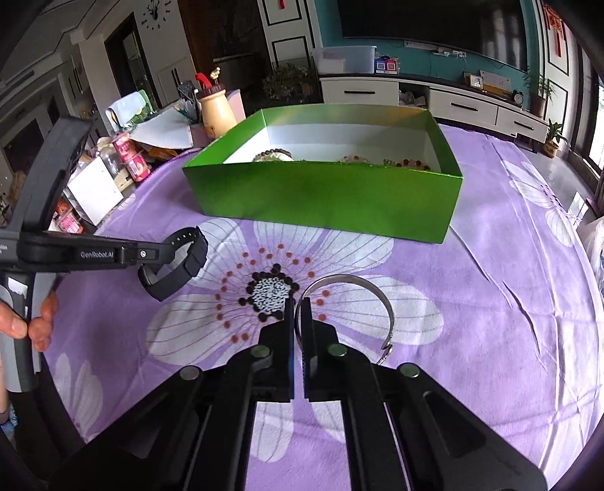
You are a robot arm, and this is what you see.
<question>Is the camera closer to pixel column 424, row 324 than to the green box @ column 320, row 197? Format: JSON</question>
<answer>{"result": true}</answer>
<question>How far is pixel column 280, row 342 from me, looking through this camera, in centimetres? Format: JSON</question>
<answer>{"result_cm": 8.7}</answer>
<question>Give the depth of pixel column 278, row 355 relative to the camera. (Unit: centimetres) Format: JSON</question>
<answer>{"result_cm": 8.0}</answer>
